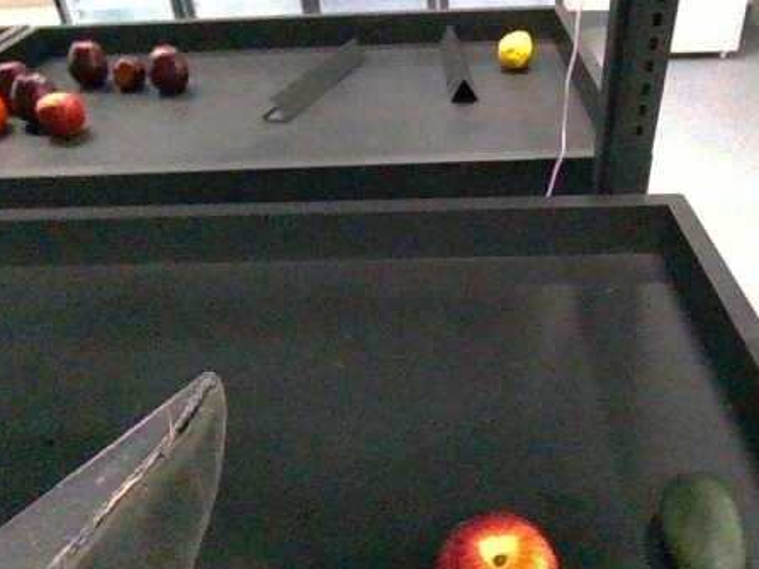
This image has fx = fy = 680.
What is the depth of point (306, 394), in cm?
64.3
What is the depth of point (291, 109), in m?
1.204
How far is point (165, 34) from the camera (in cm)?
148.1
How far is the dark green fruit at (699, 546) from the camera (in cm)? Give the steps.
Actual span: about 5.1 cm
Opposite edges: (672, 553), (744, 535)
Span in pixels = sqrt((744 - 672)^2 + (553 - 535)^2) = 74 px
Depth = focal length * actual span / span in pixels = 680 * 5.1 / 74 = 46.9 cm
